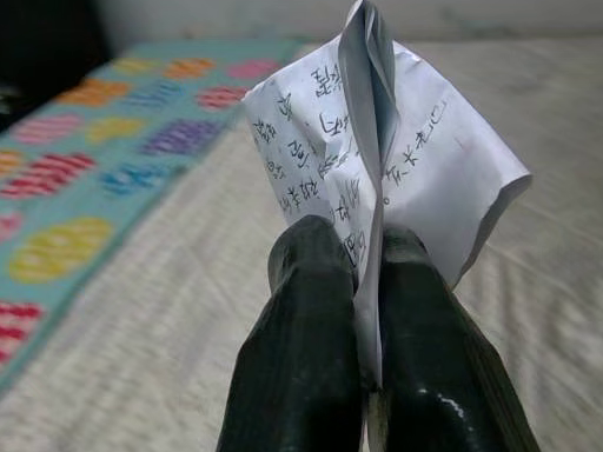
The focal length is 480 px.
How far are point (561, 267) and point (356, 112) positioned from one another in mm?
521

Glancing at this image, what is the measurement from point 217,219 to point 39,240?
0.260 metres

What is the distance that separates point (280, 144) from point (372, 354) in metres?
0.067

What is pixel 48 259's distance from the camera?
65.3cm

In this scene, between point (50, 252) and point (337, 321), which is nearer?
point (337, 321)

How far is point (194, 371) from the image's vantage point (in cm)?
47.8

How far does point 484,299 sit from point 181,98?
2.631 ft

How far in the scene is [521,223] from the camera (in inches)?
23.57

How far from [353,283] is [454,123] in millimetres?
43

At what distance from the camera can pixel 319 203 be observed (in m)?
0.106

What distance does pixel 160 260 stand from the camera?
627 millimetres

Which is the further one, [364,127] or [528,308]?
[528,308]

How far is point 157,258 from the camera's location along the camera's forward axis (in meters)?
0.631

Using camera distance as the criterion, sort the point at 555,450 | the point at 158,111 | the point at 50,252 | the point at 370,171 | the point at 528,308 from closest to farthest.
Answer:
the point at 370,171 → the point at 555,450 → the point at 528,308 → the point at 50,252 → the point at 158,111

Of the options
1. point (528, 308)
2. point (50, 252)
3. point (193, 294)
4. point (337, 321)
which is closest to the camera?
point (337, 321)

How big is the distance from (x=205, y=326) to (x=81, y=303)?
0.171 metres

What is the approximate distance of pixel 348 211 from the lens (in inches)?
3.52

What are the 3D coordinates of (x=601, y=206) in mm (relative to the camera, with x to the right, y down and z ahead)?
(390, -25, 611)

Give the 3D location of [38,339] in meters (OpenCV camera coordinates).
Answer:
(-0.297, 0.128, 0.540)

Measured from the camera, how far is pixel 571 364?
0.433 meters

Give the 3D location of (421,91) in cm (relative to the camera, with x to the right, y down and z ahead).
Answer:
(2.5, -2.9, 10.1)

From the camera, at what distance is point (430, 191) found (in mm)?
96

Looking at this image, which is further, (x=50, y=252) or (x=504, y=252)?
(x=50, y=252)
